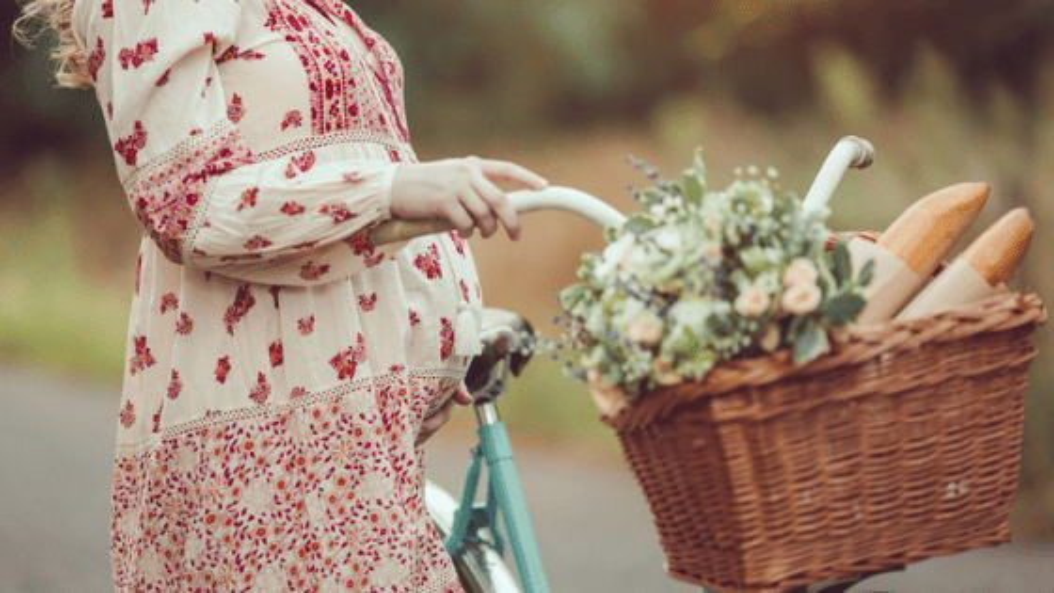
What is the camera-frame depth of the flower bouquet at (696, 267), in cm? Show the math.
Edges: (588, 384), (829, 213)
True size across the view ≈ 24.8 cm
Size in the image = √((829 − 588)² + (384 − 213)²) = 296 px
Focal length ≈ 2580 px
Depth = focal length × true size ÷ size in the image = 2580 × 24.8 ÷ 296 = 216.2 cm
